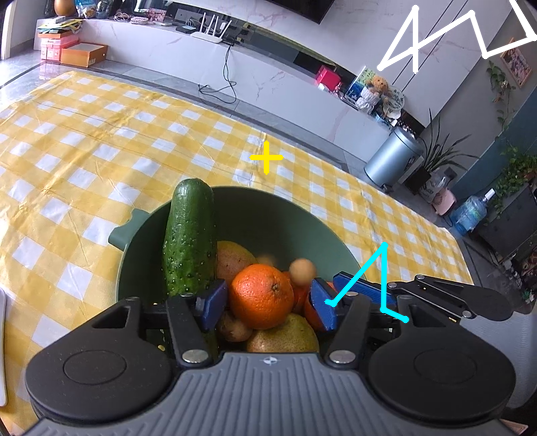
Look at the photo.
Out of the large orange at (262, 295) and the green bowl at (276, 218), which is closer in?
The large orange

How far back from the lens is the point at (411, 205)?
168.3 centimetres

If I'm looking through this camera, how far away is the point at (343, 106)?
145.7 centimetres

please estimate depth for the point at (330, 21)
122.2 centimetres

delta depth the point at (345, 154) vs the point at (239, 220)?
142.8 centimetres

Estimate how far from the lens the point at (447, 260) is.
51.3 centimetres

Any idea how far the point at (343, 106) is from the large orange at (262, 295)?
161.9 centimetres

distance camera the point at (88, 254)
18.8 centimetres

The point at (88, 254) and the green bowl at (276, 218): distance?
18.3 centimetres

